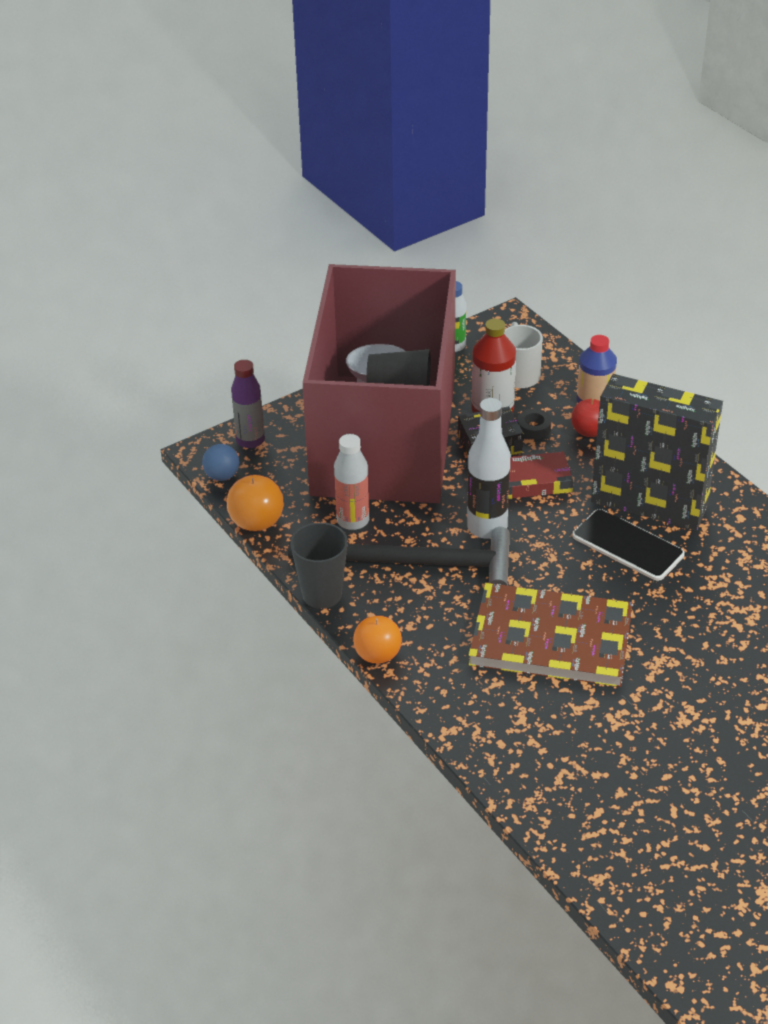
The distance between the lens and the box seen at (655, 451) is 2.47 m.
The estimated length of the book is 0.21 m.
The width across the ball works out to 0.05 m.
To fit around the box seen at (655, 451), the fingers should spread 0.17 m.
